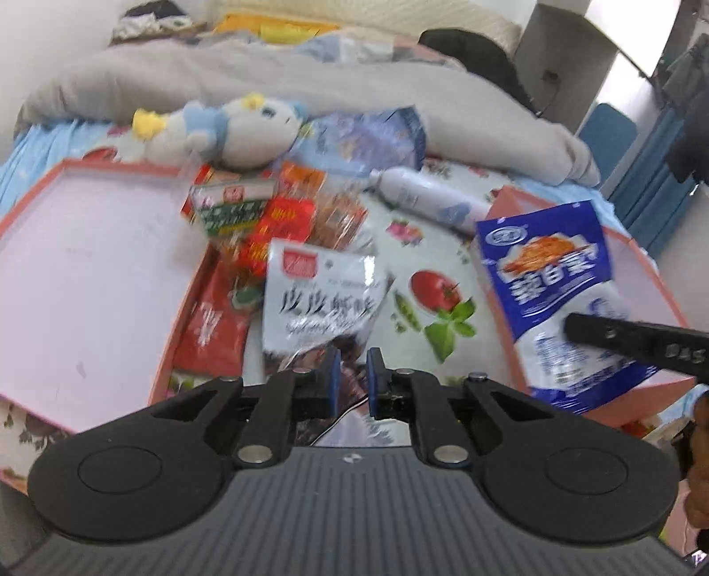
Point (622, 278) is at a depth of 0.473 m.
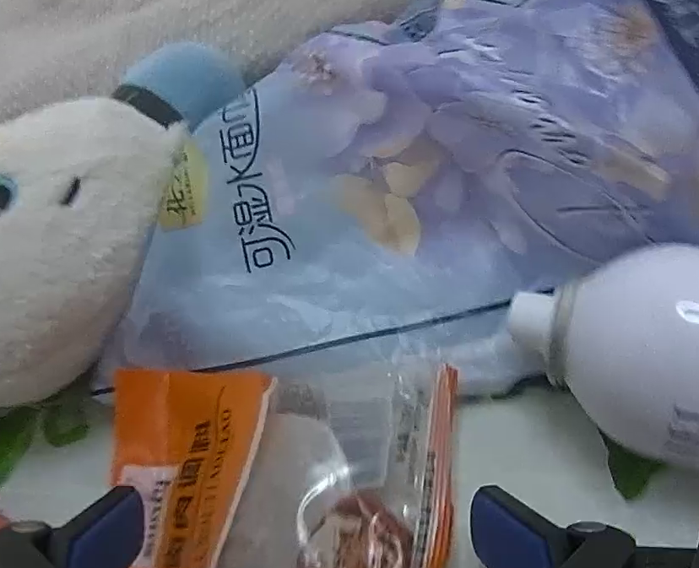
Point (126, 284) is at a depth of 0.206 m.
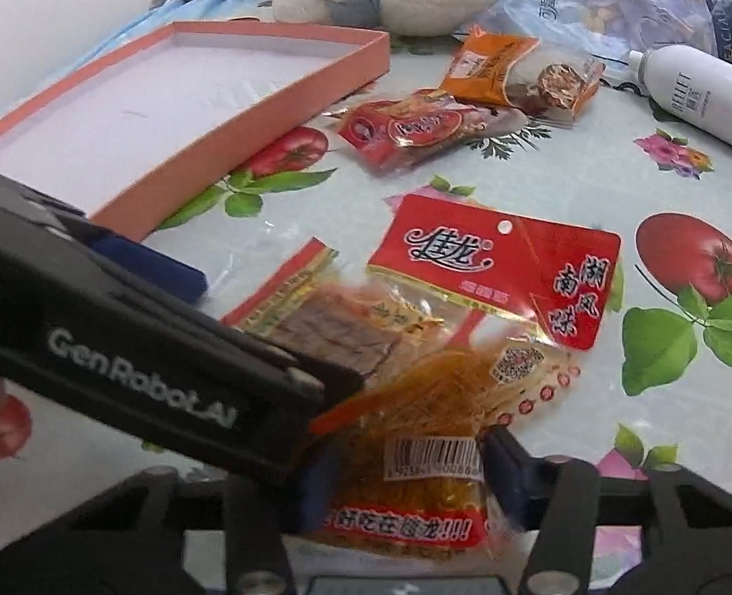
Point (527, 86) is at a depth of 0.312 m.
